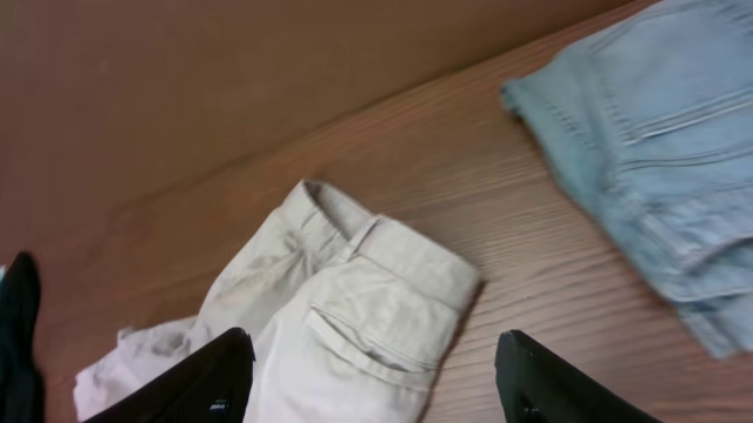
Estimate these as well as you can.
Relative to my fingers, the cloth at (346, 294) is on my left.
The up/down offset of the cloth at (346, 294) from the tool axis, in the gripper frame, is 0.124 m down.
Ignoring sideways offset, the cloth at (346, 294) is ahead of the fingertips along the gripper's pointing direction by 0.187 m.
